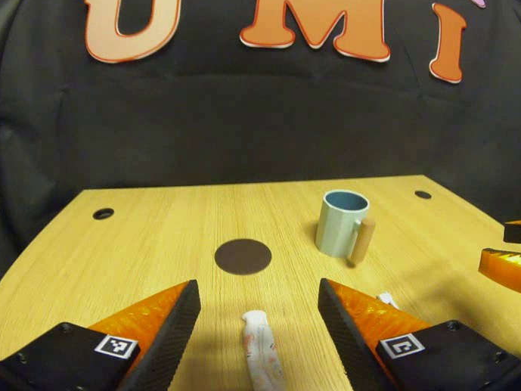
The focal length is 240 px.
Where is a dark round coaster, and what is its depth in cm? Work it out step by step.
Position in the image: (242, 256)
Opposite edges: (214, 256), (271, 256)
Span in the image = 271 - 214 = 57 px
Actual span ≈ 9.0 cm
Distance from the camera = focal length * actual span / span in the image = 240 * 9.0 / 57 = 37.9 cm
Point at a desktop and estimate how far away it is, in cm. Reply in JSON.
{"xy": [138, 246], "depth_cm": 36.7}
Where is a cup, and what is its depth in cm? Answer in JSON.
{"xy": [340, 224], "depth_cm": 33.0}
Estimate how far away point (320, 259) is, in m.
0.356
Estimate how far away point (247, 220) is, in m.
0.463
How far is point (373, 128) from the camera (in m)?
0.579
